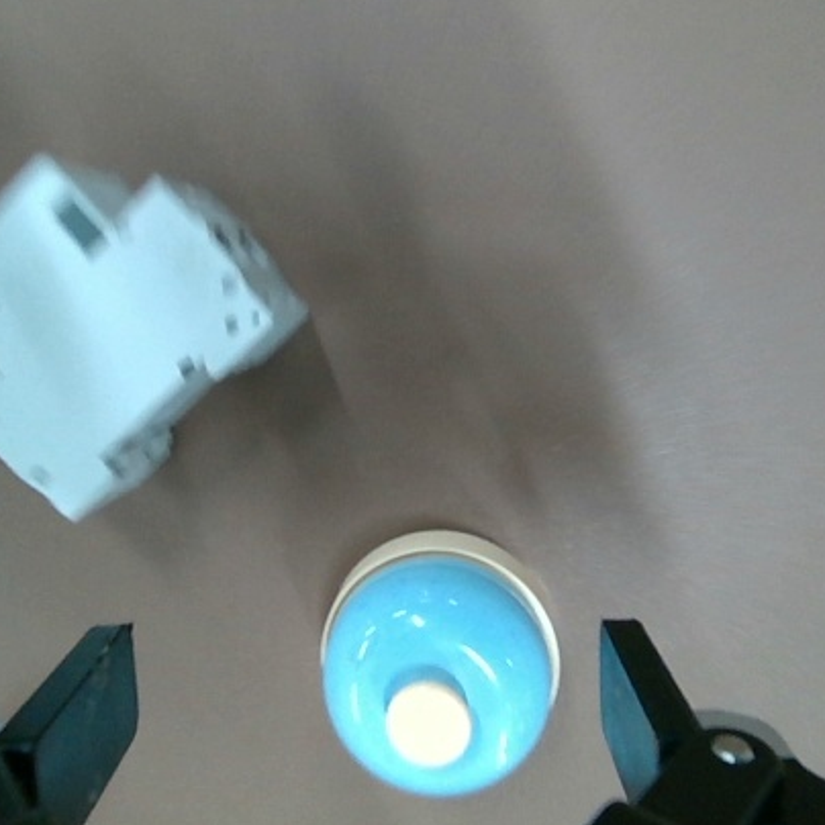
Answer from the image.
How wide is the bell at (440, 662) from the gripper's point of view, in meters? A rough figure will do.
Close to 0.06 m.
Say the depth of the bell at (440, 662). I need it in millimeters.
186 mm or so.
